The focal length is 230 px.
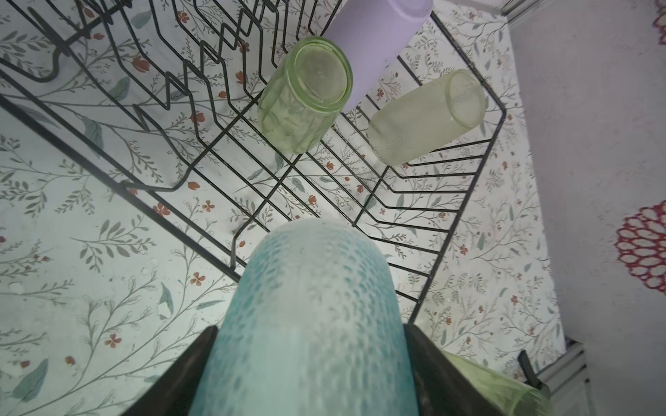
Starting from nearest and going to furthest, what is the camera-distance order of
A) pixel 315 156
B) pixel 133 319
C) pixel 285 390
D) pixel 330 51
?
1. pixel 285 390
2. pixel 330 51
3. pixel 133 319
4. pixel 315 156

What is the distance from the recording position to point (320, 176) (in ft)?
1.051

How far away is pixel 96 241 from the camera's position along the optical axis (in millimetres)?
228

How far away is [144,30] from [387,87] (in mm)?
332

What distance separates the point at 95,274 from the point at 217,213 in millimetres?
122

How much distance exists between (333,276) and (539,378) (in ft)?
2.130

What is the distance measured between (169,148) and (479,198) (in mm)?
511

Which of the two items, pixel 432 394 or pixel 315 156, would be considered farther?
pixel 315 156

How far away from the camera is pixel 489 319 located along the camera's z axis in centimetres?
42.1

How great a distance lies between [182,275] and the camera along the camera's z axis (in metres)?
0.252

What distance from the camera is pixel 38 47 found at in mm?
223

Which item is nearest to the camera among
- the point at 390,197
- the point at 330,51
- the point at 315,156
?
the point at 330,51

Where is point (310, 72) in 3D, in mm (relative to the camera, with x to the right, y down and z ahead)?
(-3, -106, 199)

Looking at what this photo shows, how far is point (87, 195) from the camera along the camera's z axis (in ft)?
0.749

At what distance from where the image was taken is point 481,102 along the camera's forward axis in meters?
0.242

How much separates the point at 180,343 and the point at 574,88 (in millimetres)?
821

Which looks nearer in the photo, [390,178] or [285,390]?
[285,390]

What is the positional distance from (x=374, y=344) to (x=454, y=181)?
1.422ft

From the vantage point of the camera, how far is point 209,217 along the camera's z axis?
26.6 cm

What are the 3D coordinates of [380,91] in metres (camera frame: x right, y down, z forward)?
(0.108, -0.173, 0.375)

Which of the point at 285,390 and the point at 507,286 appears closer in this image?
the point at 285,390

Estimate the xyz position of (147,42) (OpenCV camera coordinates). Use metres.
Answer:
(-0.183, -0.169, 0.257)

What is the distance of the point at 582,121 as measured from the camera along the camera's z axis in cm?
48.6
